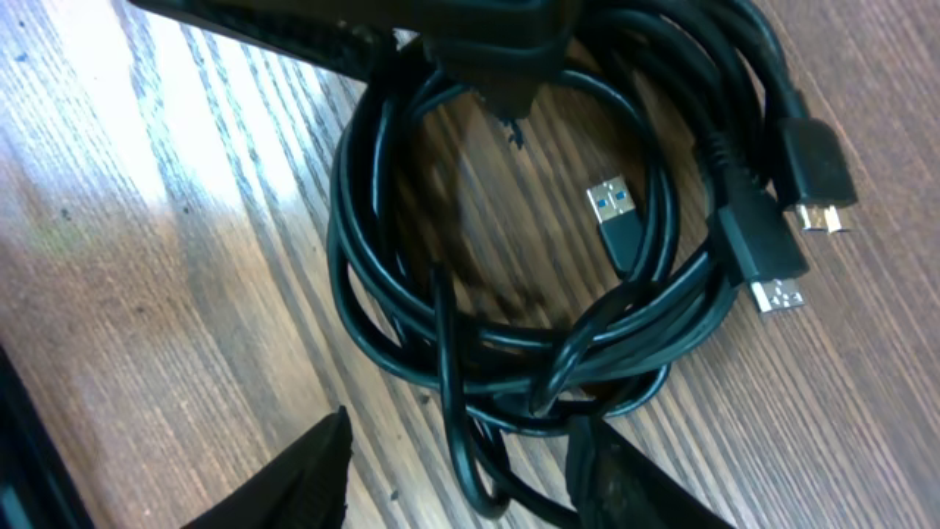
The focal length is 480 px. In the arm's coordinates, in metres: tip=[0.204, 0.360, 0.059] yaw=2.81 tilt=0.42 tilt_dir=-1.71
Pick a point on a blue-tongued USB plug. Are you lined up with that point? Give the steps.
Blue-tongued USB plug: at (617, 206)
Where the gripper would land: (478, 378)
Offset right in the picture: about 0.044 m
Offset up in the picture: about 0.052 m
Picture right, in the arm's axes = (cos(yaw), sin(yaw)) = (cos(2.81), sin(2.81)) = (-0.946, 0.326)
Picture up, in the arm's axes = (-sin(yaw), cos(yaw)) = (-0.326, -0.946)
Move = offset right * picture right + offset up * picture up = 0.044 * (-0.946, 0.326) + 0.052 * (-0.326, -0.946) = (-0.059, -0.035) m
Target = tip + move = (0.204, 0.360) + (-0.059, -0.035) = (0.145, 0.325) m
Distance to move = sqrt((-0.059)^2 + (-0.035)^2) = 0.069 m
Lined up (within 0.02 m)? 0.069 >= 0.02, so no
